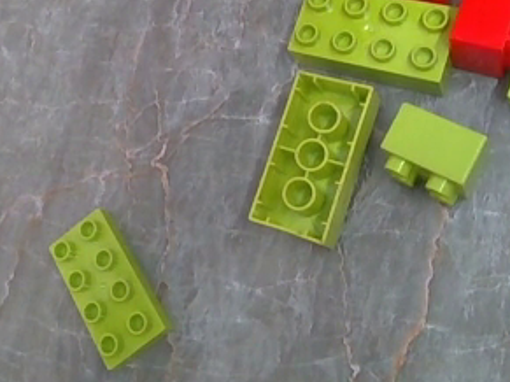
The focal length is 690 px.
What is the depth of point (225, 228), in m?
0.298
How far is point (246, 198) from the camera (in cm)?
29.8
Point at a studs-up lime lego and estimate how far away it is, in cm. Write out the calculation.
Pixel: (374, 37)
Edge pixels: (296, 21), (447, 51)
Size in pixels = √((447 − 296)² + (51 − 21)²) = 154 px
True size ≈ 6.2 cm
Distance = focal length × true size / size in pixels = 690 × 6.2 / 154 = 27.8 cm
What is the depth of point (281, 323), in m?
0.276
